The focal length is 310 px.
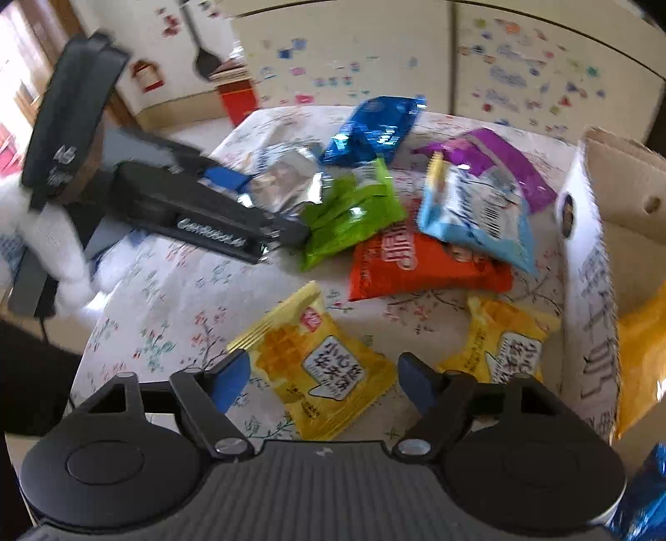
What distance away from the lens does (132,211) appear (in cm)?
11.5

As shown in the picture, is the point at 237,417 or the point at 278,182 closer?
the point at 237,417

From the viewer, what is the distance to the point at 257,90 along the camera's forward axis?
367 millimetres

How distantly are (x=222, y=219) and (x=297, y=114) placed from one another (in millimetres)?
301

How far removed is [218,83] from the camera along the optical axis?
0.543 m

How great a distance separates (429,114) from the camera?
31.8 centimetres

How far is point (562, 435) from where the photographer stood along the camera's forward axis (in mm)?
49

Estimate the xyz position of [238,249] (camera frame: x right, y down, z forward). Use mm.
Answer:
(-45, -18, 154)

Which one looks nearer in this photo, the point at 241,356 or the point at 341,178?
the point at 241,356

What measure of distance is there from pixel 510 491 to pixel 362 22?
14.89 inches

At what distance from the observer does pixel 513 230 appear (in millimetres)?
179

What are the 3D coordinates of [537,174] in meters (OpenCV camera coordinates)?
(0.193, -0.100, 0.220)

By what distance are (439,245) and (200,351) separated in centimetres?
18.3

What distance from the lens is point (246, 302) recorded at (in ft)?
0.742

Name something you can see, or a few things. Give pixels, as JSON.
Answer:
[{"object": "yellow packet", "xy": [321, 366]}]

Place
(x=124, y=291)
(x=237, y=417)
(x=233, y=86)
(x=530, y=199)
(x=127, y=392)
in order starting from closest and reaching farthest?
1. (x=127, y=392)
2. (x=237, y=417)
3. (x=530, y=199)
4. (x=124, y=291)
5. (x=233, y=86)

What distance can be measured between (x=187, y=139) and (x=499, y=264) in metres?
1.132

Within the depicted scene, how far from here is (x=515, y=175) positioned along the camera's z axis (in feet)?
0.710
